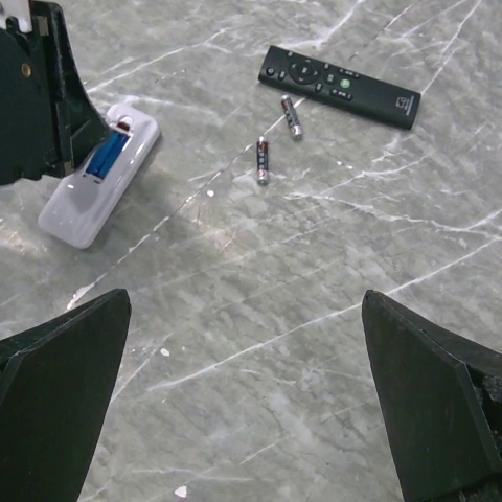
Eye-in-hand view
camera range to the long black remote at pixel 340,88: 15.0 in
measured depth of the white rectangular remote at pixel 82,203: 13.5 in
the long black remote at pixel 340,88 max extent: 5.9 in
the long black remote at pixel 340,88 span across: 1.5 in
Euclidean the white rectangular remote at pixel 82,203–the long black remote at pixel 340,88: 10.0 in
